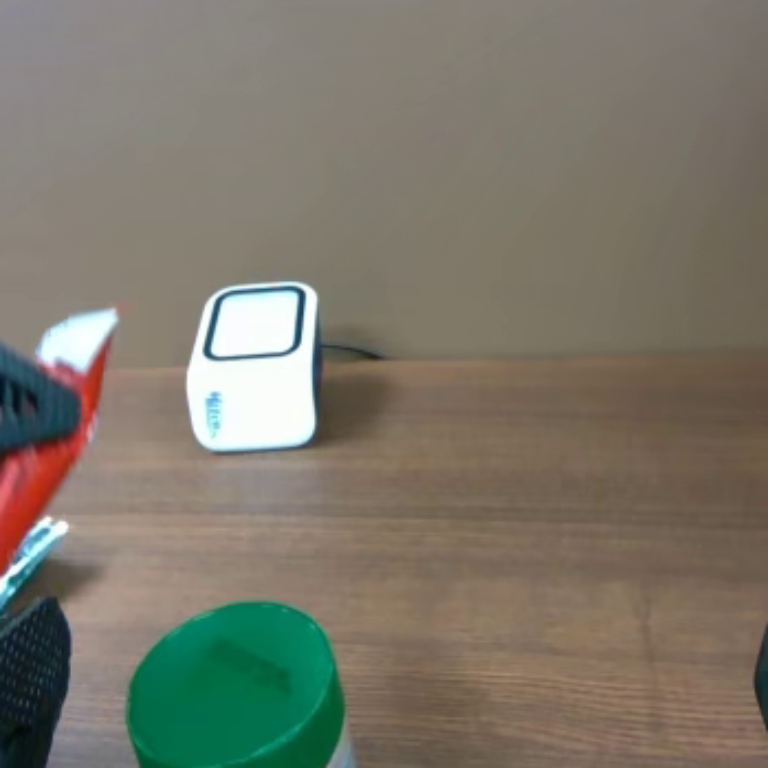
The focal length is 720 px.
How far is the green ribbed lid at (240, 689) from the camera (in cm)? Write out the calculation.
Physical span ≈ 6.6 cm
Endpoints: (130, 689), (339, 689)
Span in the image = 339 − 130 = 209 px
Distance = focal length × physical span / span in the image = 720 × 6.6 / 209 = 22.7 cm
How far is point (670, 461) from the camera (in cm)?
46.4
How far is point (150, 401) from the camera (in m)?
0.604
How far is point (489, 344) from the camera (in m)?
0.634
